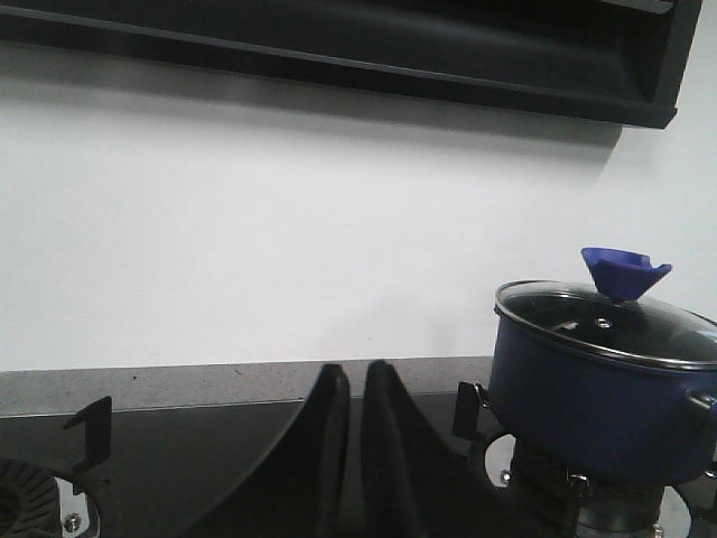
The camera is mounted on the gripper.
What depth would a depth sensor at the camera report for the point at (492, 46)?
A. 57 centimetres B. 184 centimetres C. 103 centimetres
A. 57 centimetres
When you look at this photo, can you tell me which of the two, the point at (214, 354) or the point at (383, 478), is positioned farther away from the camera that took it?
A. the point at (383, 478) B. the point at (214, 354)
B. the point at (214, 354)
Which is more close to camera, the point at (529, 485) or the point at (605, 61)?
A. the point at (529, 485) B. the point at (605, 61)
A. the point at (529, 485)
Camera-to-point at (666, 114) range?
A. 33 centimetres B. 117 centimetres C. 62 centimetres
C. 62 centimetres
